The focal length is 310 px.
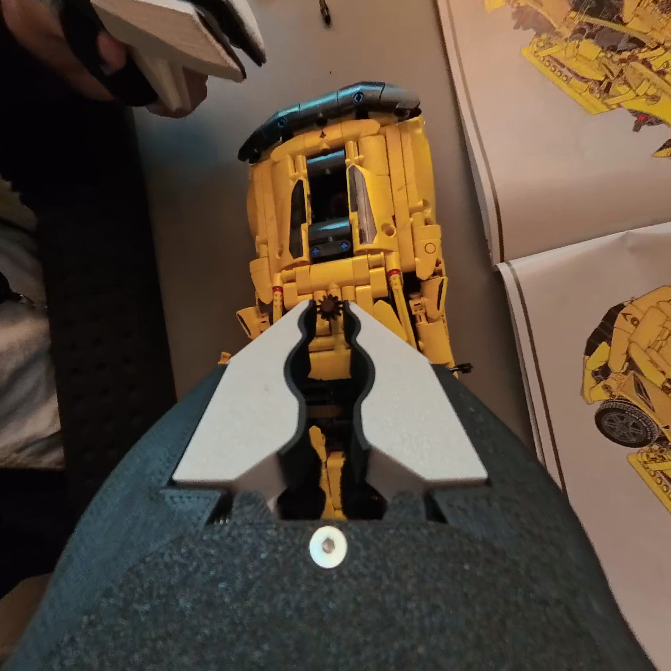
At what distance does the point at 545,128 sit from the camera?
188 millimetres

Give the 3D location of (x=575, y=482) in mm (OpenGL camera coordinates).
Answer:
(143, -88, -183)

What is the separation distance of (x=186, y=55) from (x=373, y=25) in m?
0.174

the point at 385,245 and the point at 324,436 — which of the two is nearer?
the point at 385,245

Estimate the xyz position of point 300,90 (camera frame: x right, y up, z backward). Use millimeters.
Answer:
(-28, 194, -243)

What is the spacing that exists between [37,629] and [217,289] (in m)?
0.234

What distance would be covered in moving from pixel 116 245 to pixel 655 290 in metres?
0.378

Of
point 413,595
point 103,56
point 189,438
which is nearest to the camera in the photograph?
point 413,595

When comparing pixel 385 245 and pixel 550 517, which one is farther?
pixel 385 245

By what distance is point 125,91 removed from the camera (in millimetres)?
172

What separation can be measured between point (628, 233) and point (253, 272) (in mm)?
218

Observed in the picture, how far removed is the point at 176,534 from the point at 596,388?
0.219 meters

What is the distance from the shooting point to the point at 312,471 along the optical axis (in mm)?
183

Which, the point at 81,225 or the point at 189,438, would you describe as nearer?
the point at 189,438

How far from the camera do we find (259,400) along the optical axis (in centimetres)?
8.2

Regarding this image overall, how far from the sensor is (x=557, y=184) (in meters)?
0.182

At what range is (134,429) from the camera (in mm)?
246

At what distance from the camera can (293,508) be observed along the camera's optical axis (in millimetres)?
191

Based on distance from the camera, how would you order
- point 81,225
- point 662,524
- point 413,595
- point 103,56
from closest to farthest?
point 413,595
point 103,56
point 662,524
point 81,225

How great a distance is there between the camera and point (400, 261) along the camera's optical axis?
171mm

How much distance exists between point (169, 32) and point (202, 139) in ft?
0.492

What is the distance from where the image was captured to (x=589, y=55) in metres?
0.187

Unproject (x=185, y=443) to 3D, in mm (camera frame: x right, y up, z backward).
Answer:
(-35, -25, -70)
